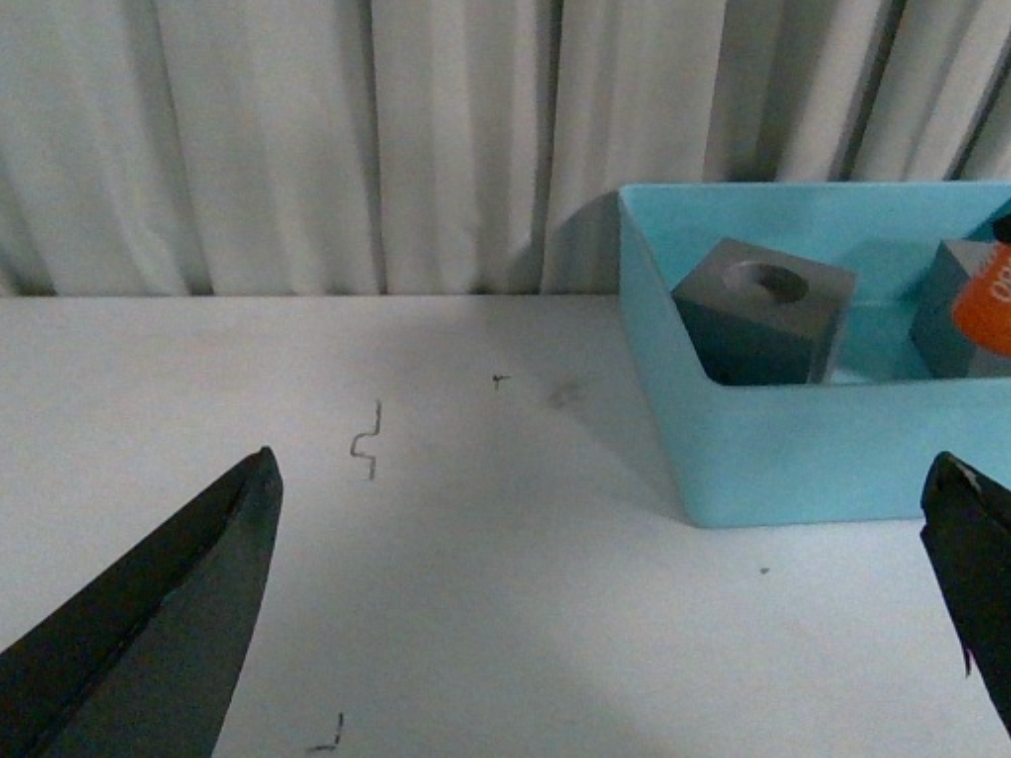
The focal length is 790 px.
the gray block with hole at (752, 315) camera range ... 17.7 inches
